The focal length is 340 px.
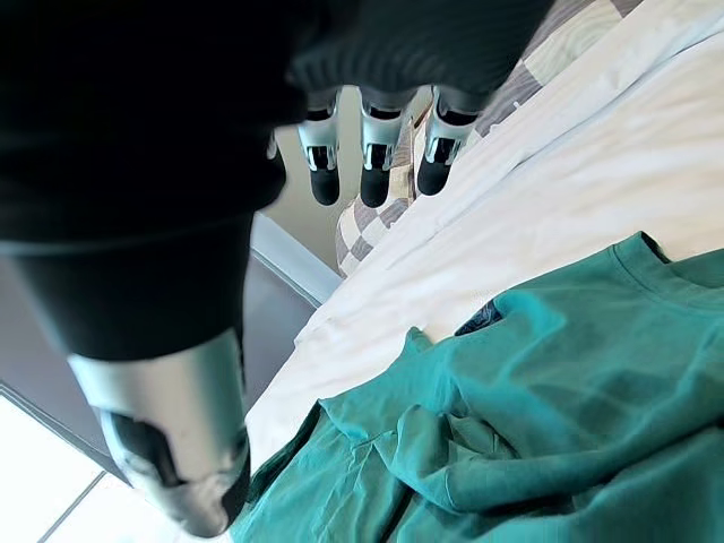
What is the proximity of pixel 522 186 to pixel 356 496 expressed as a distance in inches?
16.22

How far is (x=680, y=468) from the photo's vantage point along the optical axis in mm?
109

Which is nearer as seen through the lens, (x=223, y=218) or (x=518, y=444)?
(x=223, y=218)

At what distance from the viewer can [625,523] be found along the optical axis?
10.8 centimetres

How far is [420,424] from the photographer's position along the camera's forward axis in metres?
0.189

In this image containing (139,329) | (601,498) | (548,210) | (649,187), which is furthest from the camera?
(548,210)

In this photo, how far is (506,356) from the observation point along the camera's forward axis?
7.92 inches

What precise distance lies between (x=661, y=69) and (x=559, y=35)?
369 millimetres

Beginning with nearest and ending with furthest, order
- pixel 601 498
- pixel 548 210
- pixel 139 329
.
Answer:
pixel 139 329 → pixel 601 498 → pixel 548 210

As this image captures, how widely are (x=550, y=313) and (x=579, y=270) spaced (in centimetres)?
3.6

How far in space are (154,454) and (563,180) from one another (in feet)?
1.401

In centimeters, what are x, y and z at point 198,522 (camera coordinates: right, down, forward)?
(-3.1, 4.7, 7.1)

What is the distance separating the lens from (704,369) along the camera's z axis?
122mm

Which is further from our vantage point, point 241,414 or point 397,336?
point 397,336

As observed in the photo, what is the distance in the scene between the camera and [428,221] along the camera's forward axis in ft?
2.512

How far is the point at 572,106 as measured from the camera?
0.456 meters

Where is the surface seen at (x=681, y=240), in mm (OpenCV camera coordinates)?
(188, -25, 203)

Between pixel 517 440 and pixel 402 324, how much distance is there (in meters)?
0.330

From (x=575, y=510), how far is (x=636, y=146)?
31.5 centimetres

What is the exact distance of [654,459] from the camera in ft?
0.385

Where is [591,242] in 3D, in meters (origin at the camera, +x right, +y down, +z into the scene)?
(0.178, -0.032, 0.266)

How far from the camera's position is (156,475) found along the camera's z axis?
0.063 meters

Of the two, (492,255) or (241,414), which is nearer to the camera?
(241,414)
